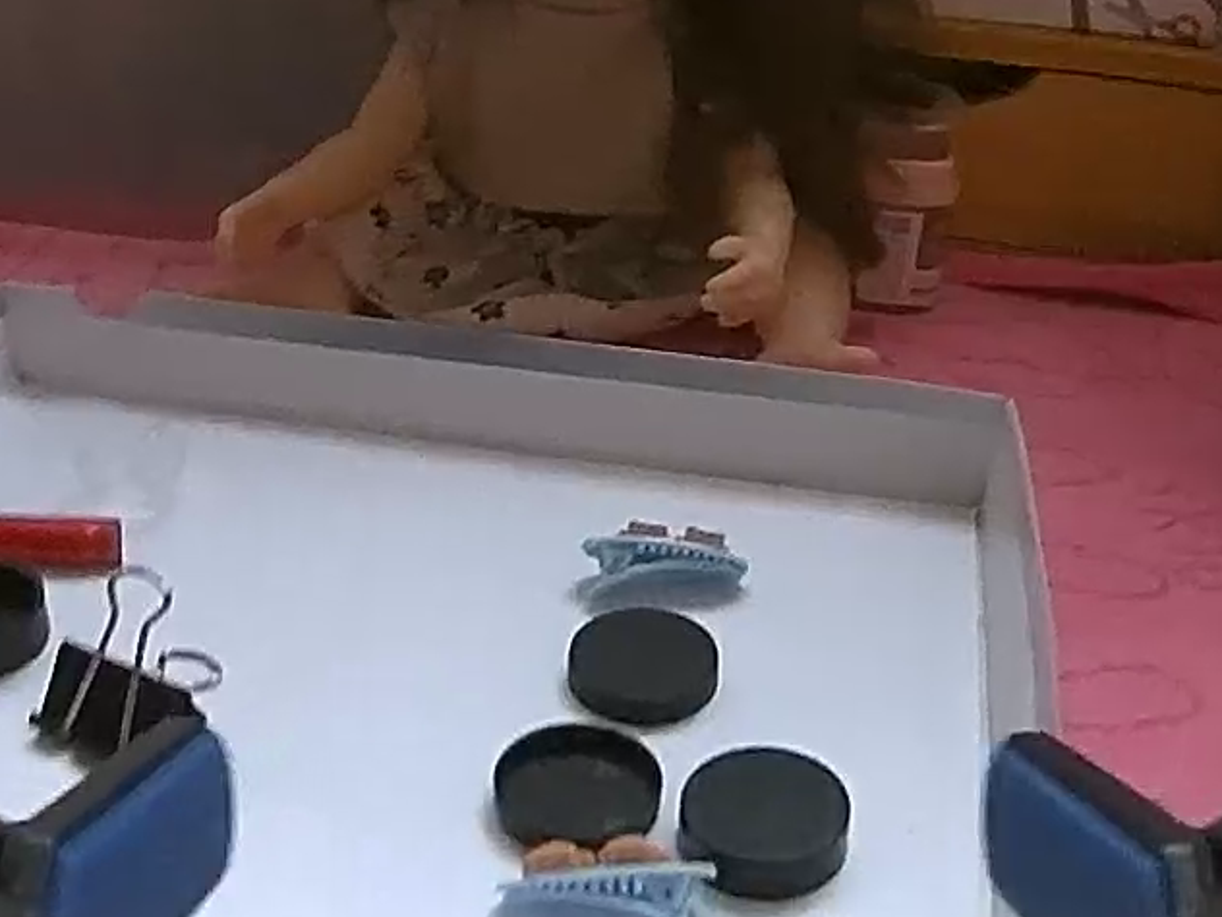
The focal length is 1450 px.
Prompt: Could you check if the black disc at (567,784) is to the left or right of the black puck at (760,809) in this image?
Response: left

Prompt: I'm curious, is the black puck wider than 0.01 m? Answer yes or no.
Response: yes

